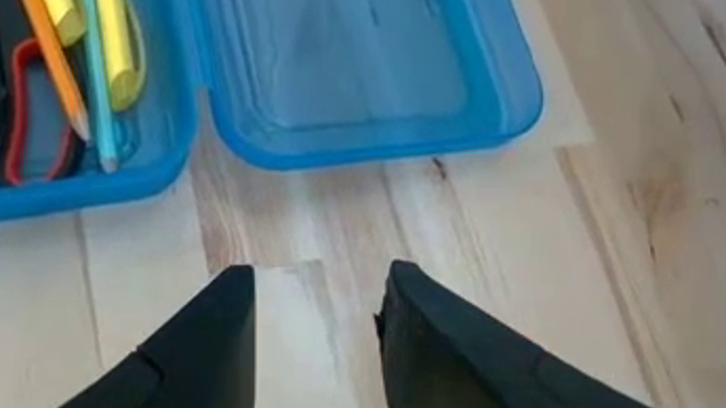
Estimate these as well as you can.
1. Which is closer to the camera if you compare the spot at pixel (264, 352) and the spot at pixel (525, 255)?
The spot at pixel (264, 352)
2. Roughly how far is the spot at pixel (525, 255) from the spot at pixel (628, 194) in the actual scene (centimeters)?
About 6 centimetres
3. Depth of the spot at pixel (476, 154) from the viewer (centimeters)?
About 30 centimetres
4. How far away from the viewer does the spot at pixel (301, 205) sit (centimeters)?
About 27 centimetres
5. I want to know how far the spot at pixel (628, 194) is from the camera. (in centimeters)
About 31 centimetres
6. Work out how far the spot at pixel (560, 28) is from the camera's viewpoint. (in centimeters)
About 33 centimetres
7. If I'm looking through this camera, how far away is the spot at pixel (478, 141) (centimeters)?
About 29 centimetres
